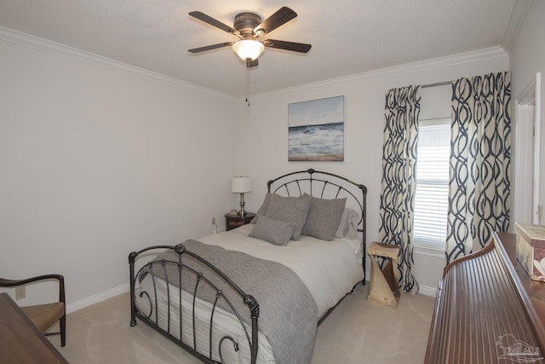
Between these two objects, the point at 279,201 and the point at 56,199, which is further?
the point at 279,201

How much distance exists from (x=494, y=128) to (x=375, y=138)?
1145 millimetres

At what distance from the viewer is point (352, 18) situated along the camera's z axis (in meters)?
2.14

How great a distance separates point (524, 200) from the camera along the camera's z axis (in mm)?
2234

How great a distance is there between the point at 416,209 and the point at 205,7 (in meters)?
2.95

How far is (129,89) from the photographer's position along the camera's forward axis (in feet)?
10.6

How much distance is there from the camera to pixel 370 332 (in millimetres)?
2480

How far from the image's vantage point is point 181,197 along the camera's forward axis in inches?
153

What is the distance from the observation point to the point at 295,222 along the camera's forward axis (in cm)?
310

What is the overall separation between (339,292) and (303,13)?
2.42m

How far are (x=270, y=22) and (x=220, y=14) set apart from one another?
1.87ft

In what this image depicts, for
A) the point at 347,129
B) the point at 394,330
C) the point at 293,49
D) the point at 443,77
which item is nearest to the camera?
the point at 293,49

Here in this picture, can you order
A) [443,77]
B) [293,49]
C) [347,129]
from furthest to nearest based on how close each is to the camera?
[347,129]
[443,77]
[293,49]

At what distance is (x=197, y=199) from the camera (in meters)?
4.12

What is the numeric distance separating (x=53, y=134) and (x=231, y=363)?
2644 millimetres

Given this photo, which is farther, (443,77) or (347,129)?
(347,129)

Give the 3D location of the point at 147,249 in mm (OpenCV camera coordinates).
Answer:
(-1097, 592, 2396)

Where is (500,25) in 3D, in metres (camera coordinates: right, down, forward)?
(1.86, -1.28, 2.22)

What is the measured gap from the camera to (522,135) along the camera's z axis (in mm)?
2246

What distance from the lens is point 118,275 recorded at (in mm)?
3217

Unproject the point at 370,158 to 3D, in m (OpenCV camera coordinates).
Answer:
(1.24, -0.29, 3.44)

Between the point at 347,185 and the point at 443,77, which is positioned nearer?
the point at 443,77

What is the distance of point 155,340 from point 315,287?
1.46 meters
